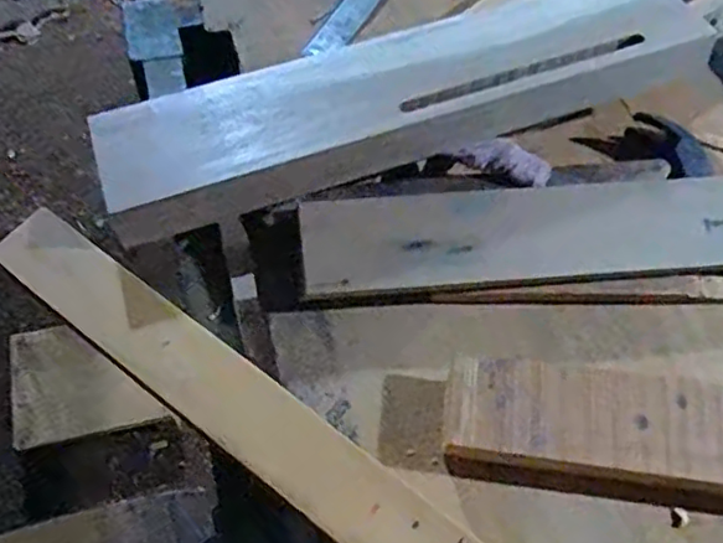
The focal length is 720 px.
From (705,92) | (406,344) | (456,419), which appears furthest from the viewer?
(705,92)

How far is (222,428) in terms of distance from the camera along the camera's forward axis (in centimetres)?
41.3

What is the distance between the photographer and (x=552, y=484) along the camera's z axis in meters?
0.42

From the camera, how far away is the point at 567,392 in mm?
443

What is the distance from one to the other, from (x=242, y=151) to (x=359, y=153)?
0.262 feet

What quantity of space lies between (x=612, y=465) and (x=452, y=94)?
10.61 inches

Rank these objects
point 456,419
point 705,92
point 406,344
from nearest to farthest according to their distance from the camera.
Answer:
point 456,419
point 406,344
point 705,92

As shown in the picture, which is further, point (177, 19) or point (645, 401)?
point (177, 19)

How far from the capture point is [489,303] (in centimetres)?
49.5

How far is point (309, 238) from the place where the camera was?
0.49 m

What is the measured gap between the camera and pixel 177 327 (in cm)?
44.2

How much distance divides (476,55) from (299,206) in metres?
0.17

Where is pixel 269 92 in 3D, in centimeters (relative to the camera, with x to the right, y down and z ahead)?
(-6.6, -12.8, 51.5)

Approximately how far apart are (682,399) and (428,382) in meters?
0.15

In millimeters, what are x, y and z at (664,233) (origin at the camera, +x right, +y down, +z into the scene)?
(209, -26, 500)

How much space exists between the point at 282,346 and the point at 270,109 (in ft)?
0.55

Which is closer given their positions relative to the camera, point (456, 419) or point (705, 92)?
point (456, 419)

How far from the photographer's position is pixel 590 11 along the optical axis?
552mm

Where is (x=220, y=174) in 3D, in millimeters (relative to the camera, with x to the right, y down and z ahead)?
(-93, -64, 473)

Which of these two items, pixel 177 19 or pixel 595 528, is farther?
pixel 177 19

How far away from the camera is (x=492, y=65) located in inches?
20.73

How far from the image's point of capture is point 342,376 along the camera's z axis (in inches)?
18.32

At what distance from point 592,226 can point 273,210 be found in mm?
219
